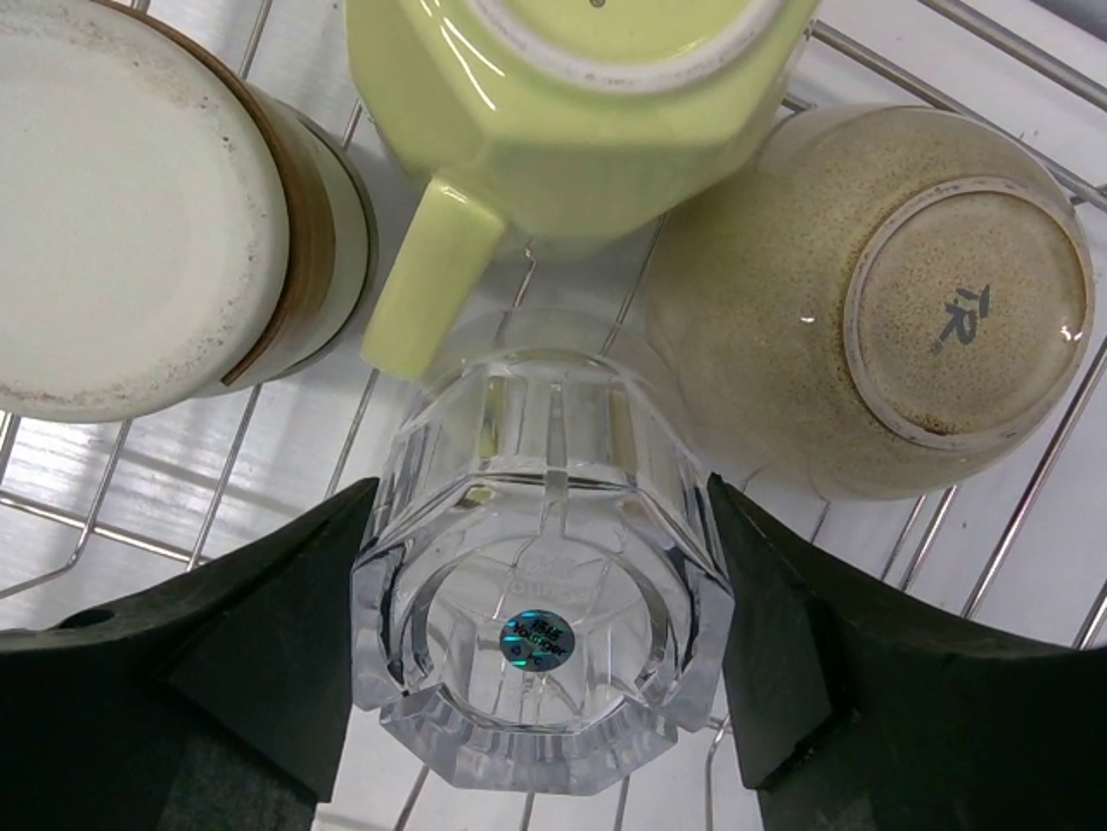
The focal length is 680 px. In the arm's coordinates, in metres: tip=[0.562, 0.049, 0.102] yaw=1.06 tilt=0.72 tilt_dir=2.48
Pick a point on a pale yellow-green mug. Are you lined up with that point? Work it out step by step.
Pale yellow-green mug: at (571, 89)
Going straight down, the gripper lands at: (543, 496)
Error right in the picture ≈ -0.001 m
Error up in the picture ≈ 0.068 m
Picture right, in the arm's axes = (cos(yaw), sin(yaw)) = (cos(1.06), sin(1.06)) = (0.489, 0.872)
Picture up, in the arm's axes = (-sin(yaw), cos(yaw)) = (-0.872, 0.489)
Move = error right * picture right + error up * picture up = -0.001 * (0.489, 0.872) + 0.068 * (-0.872, 0.489) = (-0.060, 0.032) m
Goal = tip + move = (0.562, 0.049) + (-0.060, 0.032) = (0.502, 0.081) m
Length of the move = sqrt((-0.060)^2 + 0.032^2) = 0.068 m
Lined up (within 0.02 m)? 0.068 >= 0.02, so no
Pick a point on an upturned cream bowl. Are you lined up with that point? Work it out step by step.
Upturned cream bowl: at (865, 295)
Going straight down, the gripper lands at: (543, 496)
Error right in the picture ≈ 0.065 m
Error up in the picture ≈ 0.043 m
Picture right, in the arm's axes = (cos(yaw), sin(yaw)) = (cos(1.06), sin(1.06)) = (0.489, 0.872)
Picture up, in the arm's axes = (-sin(yaw), cos(yaw)) = (-0.872, 0.489)
Move = error right * picture right + error up * picture up = 0.065 * (0.489, 0.872) + 0.043 * (-0.872, 0.489) = (-0.006, 0.078) m
Goal = tip + move = (0.562, 0.049) + (-0.006, 0.078) = (0.556, 0.127) m
Length of the move = sqrt((-0.006)^2 + 0.078^2) = 0.078 m
Lined up (within 0.02 m)? 0.078 >= 0.02, so no
